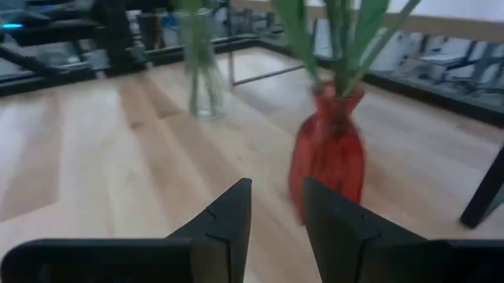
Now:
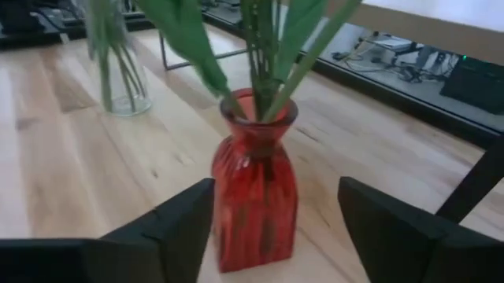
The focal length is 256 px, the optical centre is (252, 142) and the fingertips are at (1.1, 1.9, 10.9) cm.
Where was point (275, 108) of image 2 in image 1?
[353, 83]
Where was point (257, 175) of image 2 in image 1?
[335, 140]
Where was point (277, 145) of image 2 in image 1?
[350, 116]
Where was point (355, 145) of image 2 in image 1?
[408, 139]
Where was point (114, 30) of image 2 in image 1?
[204, 52]
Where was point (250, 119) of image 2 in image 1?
[332, 94]
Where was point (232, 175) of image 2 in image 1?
[314, 144]
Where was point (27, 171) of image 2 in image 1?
[146, 157]
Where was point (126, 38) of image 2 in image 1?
[211, 58]
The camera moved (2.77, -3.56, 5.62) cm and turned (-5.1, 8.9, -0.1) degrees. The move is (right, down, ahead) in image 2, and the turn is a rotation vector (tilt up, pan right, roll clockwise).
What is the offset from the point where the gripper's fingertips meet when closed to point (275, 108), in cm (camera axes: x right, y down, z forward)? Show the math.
Match in image 1: (353, 83)
Lens distortion: small
Without the rotation = (353, 83) rotated by (5.1, -8.9, 0.1) degrees = (311, 62)
Shift in y = 62 - 108 = -46 px
Pixels from centre = 62 - 142 = -80 px
Depth = (focal length × move down - pixels from centre × move ahead) / shift = (256 × (-3.56) - (-80) × 5.62) / (-46) = (-911.36 - (-449.6)) / (-46) = -461.76 / (-46) = 10.0 cm
Right of the camera = (x - centre x) × depth / focal length = (275 - 252) × 10.0 / 256 = 0.9 cm
Down from the camera = (y - centre y) × depth / focal length = (108 - 142) × 10.0 / 256 = -1.3 cm
From the fingertips = (right, down, depth) - fingertips = (0.9, -1.3, 10.0) - (1.1, 1.9, 10.9) = (-0.2, -3.2, -0.9) cm
Would closing now pinch that exact spot? no
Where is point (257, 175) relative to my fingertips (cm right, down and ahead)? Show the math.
Match in image 1: (335, 140)
Lens distortion: small
Without the rotation = (335, 140) rotated by (5.1, -8.9, 0.1) degrees = (293, 118)
Shift in y = 118 - 175 = -57 px
Pixels from centre = 118 - 142 = -24 px
Depth = (focal length × move down - pixels from centre × move ahead) / shift = (256 × (-3.56) - (-24) × 5.62) / (-57) = (-911.36 - (-134.88)) / (-57) = -776.48 / (-57) = 13.6 cm
Right of the camera = (x - centre x) × depth / focal length = (257 - 252) × 13.6 / 256 = 0.3 cm
Down from the camera = (y - centre y) × depth / focal length = (175 - 142) × 13.6 / 256 = 1.8 cm
From the fingertips = (right, down, depth) - fingertips = (0.3, 1.8, 13.6) - (1.1, 1.9, 10.9) = (-0.8, -0.1, 2.7) cm
Would closing now pinch that exact spot? no
